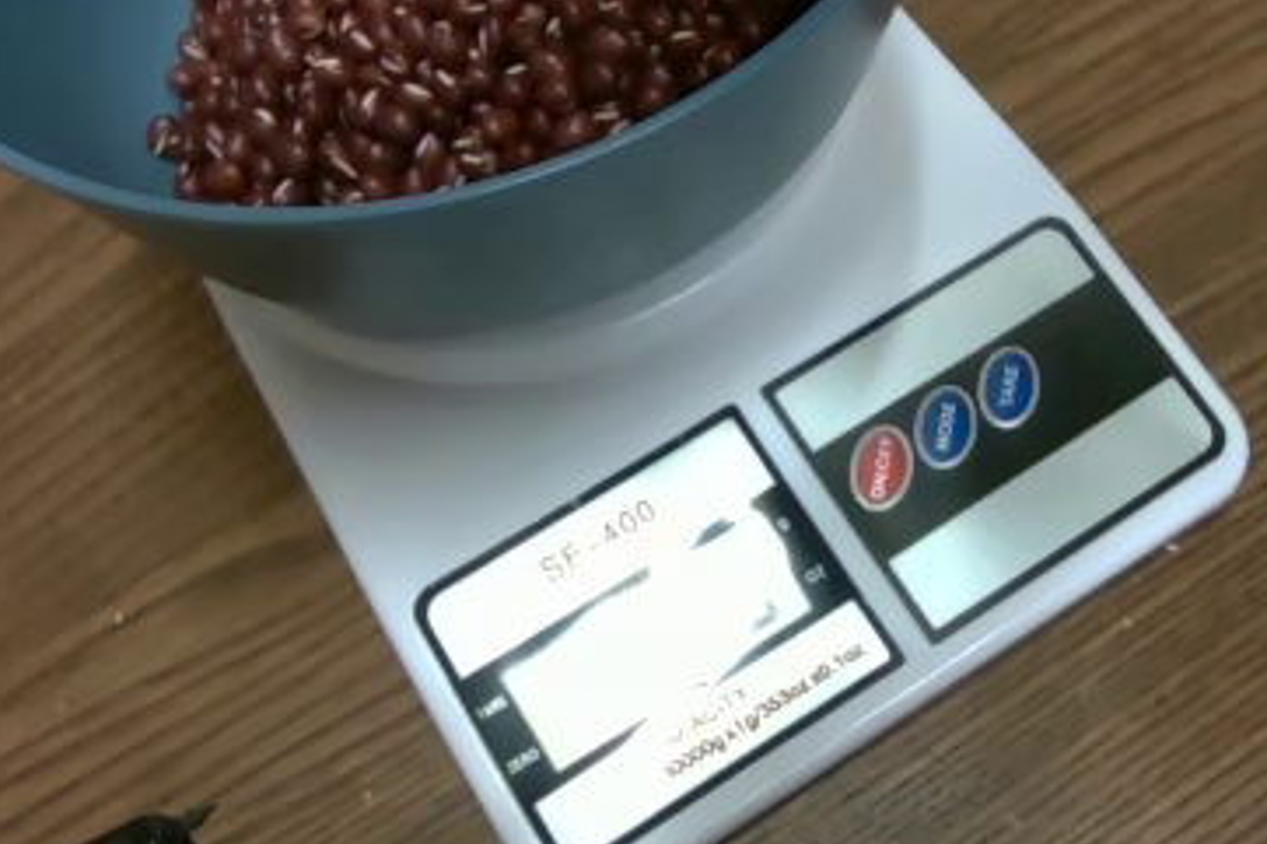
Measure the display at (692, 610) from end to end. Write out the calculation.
Physical size ≈ 6.6 cm
Edge pixels: (488, 741), (813, 533)
Size in pixels = √((813 − 488)² + (741 − 533)²) = 386 px
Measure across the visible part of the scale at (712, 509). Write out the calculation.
Physical size ≈ 15.2 cm
Edge pixels: (381, 615), (1083, 213)
Size in pixels = √((1083 − 381)² + (615 − 213)²) = 809 px
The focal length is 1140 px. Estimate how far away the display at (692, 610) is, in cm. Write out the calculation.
Depth = focal length × physical size / size in pixels = 1140 × 6.6 / 386 = 19.5 cm
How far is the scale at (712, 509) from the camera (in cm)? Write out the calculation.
Depth = focal length × physical size / size in pixels = 1140 × 15.2 / 809 = 21.4 cm
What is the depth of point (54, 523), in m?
0.231
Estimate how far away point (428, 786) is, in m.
0.208
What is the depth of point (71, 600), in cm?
22.5
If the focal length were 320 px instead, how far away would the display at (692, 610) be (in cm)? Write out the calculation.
Depth = focal length × physical size / size in pixels = 320 × 6.6 / 386 = 5.5 cm
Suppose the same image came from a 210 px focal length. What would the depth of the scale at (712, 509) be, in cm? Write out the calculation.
Depth = focal length × physical size / size in pixels = 210 × 15.2 / 809 = 3.9 cm
